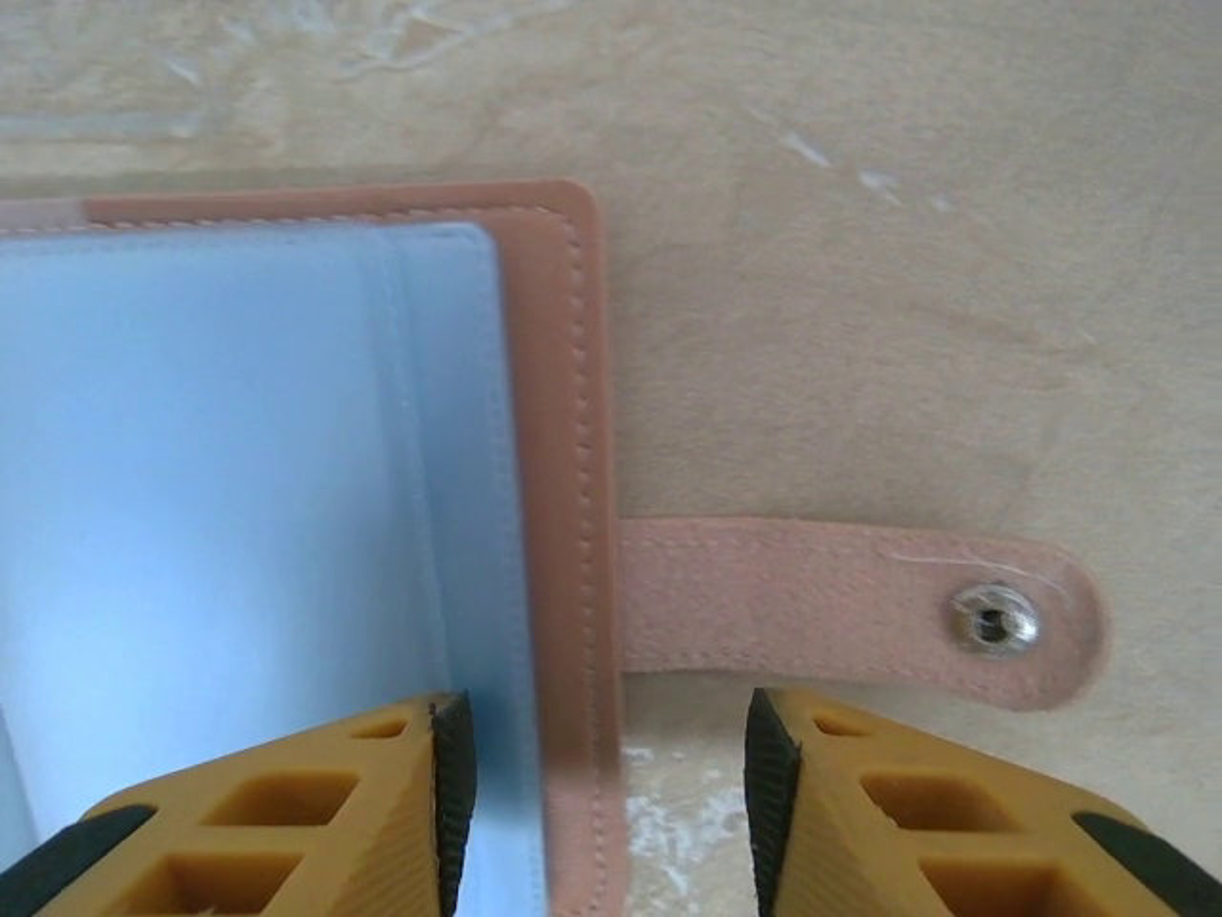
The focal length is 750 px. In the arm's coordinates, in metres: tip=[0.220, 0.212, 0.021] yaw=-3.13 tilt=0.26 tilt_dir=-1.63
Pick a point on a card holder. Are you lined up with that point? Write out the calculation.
Card holder: at (260, 514)
Where the gripper would land: (611, 689)
Offset right in the picture ≈ -0.044 m
Offset up in the picture ≈ 0.026 m
Picture right, in the arm's axes = (cos(yaw), sin(yaw)) = (cos(-3.13), sin(-3.13)) = (-1.000, -0.012)
Picture up, in the arm's axes = (-sin(yaw), cos(yaw)) = (0.012, -1.000)
Move = offset right * picture right + offset up * picture up = -0.044 * (-1.000, -0.012) + 0.026 * (0.012, -1.000) = (0.044, -0.025) m
Target = tip + move = (0.220, 0.212) + (0.044, -0.025) = (0.264, 0.187) m
Length of the move = sqrt(0.044^2 + (-0.025)^2) = 0.051 m
Lined up (within 0.02 m)? 0.051 >= 0.02, so no
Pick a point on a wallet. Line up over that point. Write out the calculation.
Wallet: at (760, 597)
Where the gripper would land: (611, 689)
Offset right in the picture ≈ 0.020 m
Offset up in the picture ≈ 0.013 m
Picture right, in the arm's axes = (cos(yaw), sin(yaw)) = (cos(-3.13), sin(-3.13)) = (-1.000, -0.012)
Picture up, in the arm's axes = (-sin(yaw), cos(yaw)) = (0.012, -1.000)
Move = offset right * picture right + offset up * picture up = 0.020 * (-1.000, -0.012) + 0.013 * (0.012, -1.000) = (-0.020, -0.013) m
Target = tip + move = (0.220, 0.212) + (-0.020, -0.013) = (0.200, 0.199) m
Length of the move = sqrt((-0.020)^2 + (-0.013)^2) = 0.024 m
Lined up to begin with (within 0.02 m)? 0.024 >= 0.02, so no
